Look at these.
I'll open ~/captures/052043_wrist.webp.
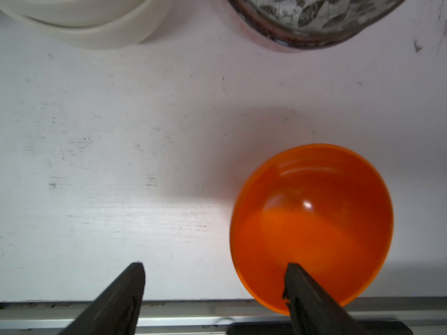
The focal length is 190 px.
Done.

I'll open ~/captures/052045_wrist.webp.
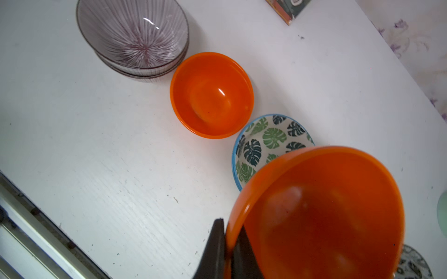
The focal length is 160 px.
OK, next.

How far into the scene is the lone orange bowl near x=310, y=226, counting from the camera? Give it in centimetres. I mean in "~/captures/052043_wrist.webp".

17.0

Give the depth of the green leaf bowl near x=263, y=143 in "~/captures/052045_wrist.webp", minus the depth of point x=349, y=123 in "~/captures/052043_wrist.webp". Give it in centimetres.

7.3

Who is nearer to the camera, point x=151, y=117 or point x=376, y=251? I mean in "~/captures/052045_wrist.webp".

point x=376, y=251

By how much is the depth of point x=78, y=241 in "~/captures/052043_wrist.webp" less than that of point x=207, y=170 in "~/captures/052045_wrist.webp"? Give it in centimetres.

8.9

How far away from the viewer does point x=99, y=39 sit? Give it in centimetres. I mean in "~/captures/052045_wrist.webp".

18.1

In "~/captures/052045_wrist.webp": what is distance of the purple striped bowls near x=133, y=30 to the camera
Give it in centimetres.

21.4

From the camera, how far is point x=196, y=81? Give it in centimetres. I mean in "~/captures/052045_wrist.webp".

22.8

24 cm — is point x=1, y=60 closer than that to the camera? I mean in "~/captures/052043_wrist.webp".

yes

